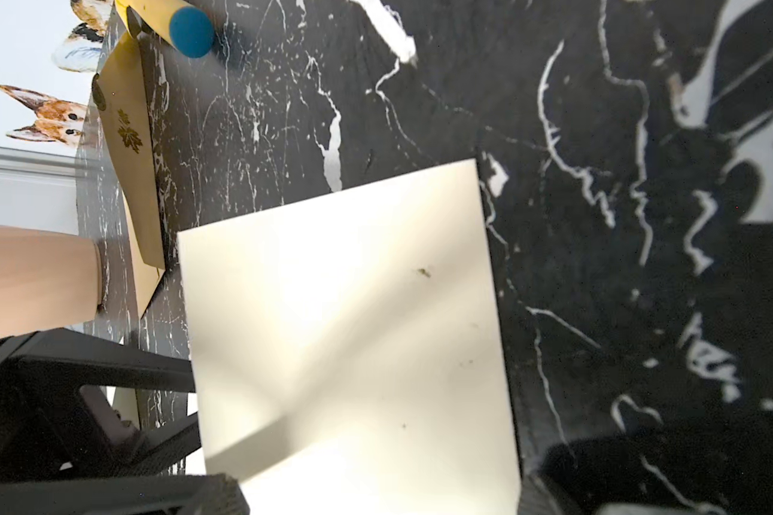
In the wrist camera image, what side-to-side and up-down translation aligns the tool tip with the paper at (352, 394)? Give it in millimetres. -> 10 to the left, 0 up
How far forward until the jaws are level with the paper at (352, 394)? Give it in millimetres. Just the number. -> 30
